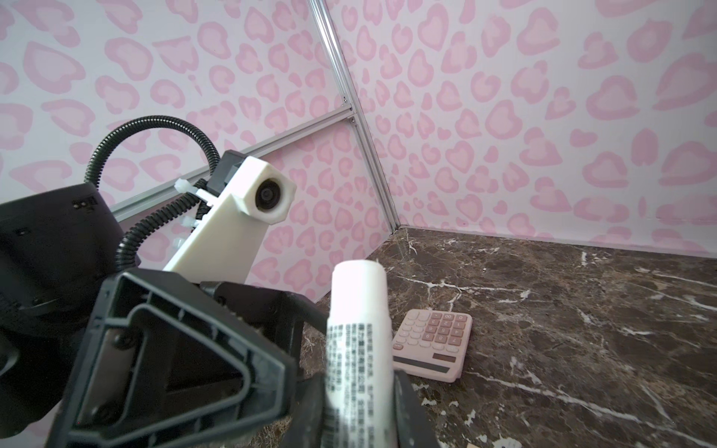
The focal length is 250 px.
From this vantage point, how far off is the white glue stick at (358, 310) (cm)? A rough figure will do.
Roughly 9 centimetres from the viewpoint.
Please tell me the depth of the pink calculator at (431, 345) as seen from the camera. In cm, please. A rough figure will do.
That's 40 centimetres.
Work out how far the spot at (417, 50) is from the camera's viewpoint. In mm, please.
I'd say 573 millimetres.
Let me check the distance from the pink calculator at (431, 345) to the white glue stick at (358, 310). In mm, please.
Around 361 millimetres, point to point.
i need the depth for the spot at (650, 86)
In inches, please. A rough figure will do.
Close to 14 inches.
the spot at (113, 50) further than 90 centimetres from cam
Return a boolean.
false
